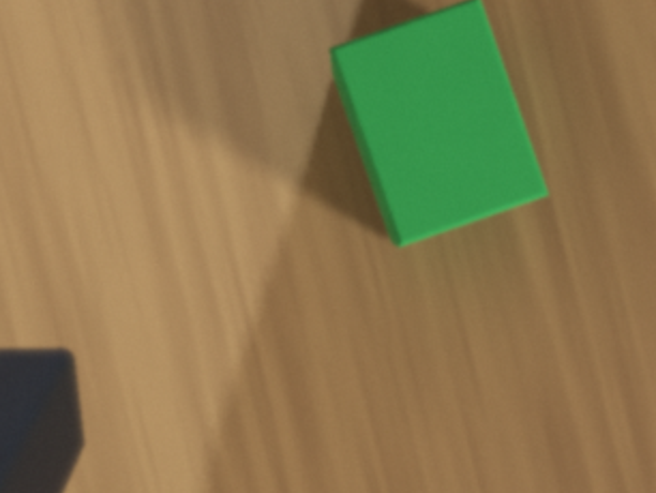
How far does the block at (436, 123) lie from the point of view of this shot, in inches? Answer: 6.4 inches.
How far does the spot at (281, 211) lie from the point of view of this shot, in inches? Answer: 7.7 inches.
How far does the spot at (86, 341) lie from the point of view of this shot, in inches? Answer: 7.7 inches.
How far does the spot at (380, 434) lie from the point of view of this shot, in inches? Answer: 7.7 inches.
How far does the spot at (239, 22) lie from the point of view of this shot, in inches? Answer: 7.6 inches.
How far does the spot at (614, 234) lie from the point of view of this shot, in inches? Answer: 7.6 inches.
